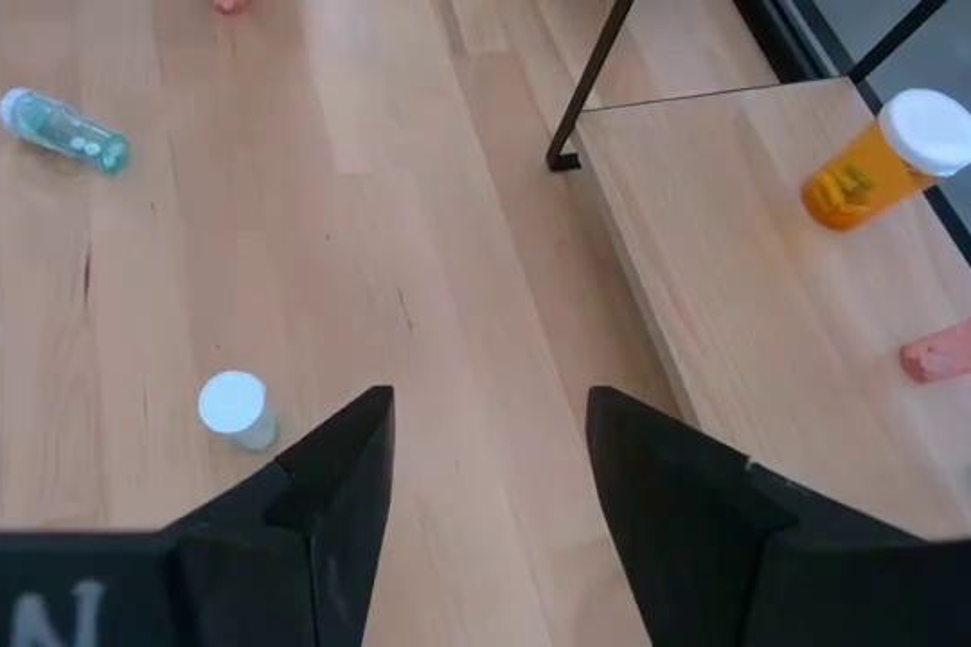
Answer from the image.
Which side of the orange medicine bottle at pixel (919, 142) would you tap to send it toward the middle of the picture, left or right?

right

If the orange medicine bottle at pixel (919, 142) stays put and the pale green bottle at pixel (45, 123) is nudged so they touch, which way is the pale green bottle at pixel (45, 123) nudged, left or right, as the camera sees it?

right

If the image were rotated by four quarter turns, would the pink bottle at pixel (964, 349) sit on the right or left?

right

Turned a quarter turn counterclockwise, would the round white cap at pixel (232, 396) sit above the pale green bottle at pixel (45, 123) in the picture?

yes

Swiping the round white cap at pixel (232, 396) toward the gripper: right or left, from the camera's view?

right

